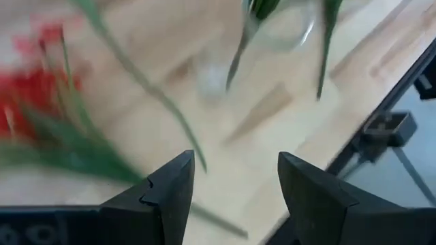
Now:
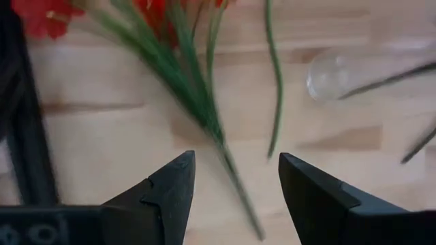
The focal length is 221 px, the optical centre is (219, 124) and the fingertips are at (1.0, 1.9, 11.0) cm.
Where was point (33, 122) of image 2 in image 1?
out of view
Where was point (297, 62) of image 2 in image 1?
[177, 80]
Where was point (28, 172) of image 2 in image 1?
out of view
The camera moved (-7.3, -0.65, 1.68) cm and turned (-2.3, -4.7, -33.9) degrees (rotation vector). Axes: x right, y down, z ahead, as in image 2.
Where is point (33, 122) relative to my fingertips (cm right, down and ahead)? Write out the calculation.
Same point in image 1: out of view, so can't triangulate
Depth ≈ 17.3 cm
Right of the camera ≈ -14.7 cm
Down from the camera ≈ -0.1 cm
From the fingertips = (right, down, depth) − fingertips = (-14.7, -0.1, 17.3) − (1.0, 1.9, 11.0) = (-15.7, -2.0, 6.3) cm
Between the fingers? no
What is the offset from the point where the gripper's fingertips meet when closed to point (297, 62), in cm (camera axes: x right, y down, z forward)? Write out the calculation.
Same point in image 1: (177, 80)
Lens distortion: small
Corrected for the turn = (177, 80) rotated by (2.3, 4.7, 33.9) degrees = (228, 61)
Shift in x = 228 − 297 = -69 px
Pixels from centre = 228 − 219 = 9 px
Depth = (focal length × move right − pixels from centre × move ahead) / shift = (221 × (-7.3) − 9 × 1.68) / (-69) = (-1613.3 − 15.12) / (-69) = -1628.42 / (-69) = 23.6 cm
Right of the camera = (x − centre x) × depth / focal length = (297 − 219) × 23.6 / 221 = 8.3 cm
Down from the camera = (y − centre y) × depth / focal length = (62 − 124) × 23.6 / 221 = -6.6 cm
From the fingertips = (right, down, depth) − fingertips = (8.3, -6.6, 23.6) − (1.0, 1.9, 11.0) = (7.3, -8.5, 12.6) cm
Between the fingers? no
